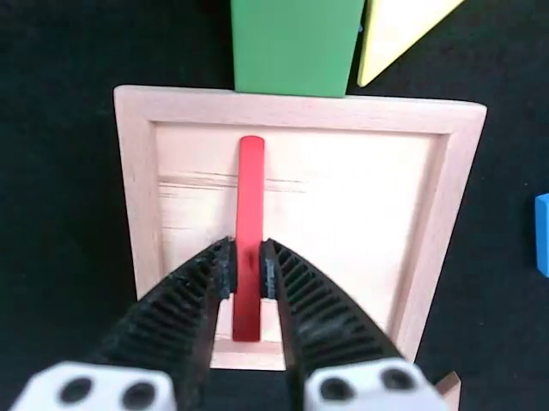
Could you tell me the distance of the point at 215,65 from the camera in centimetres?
13.2

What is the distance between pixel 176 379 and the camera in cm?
7.8

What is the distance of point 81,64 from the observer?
130 mm

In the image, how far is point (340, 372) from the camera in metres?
0.08

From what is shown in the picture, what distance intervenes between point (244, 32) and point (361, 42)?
0.04m

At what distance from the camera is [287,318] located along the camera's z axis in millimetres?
96

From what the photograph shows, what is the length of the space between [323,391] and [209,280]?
1.83 inches

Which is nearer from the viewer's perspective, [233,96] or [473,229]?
[233,96]

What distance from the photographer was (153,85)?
0.440 feet

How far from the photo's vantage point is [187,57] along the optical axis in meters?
0.13

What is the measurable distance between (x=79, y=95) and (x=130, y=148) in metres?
0.02

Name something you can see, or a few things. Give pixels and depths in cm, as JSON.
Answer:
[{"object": "yellow triangle", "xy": [403, 35], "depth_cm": 12.7}, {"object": "green square", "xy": [293, 44], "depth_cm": 12.2}]

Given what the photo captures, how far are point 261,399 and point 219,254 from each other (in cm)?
12.0

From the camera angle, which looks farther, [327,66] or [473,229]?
[473,229]

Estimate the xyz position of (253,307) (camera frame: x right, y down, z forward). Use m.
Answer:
(-0.005, 0.037, 0.134)

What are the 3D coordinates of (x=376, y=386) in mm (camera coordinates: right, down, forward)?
(20, 36, 74)

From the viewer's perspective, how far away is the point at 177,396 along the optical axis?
0.245 feet
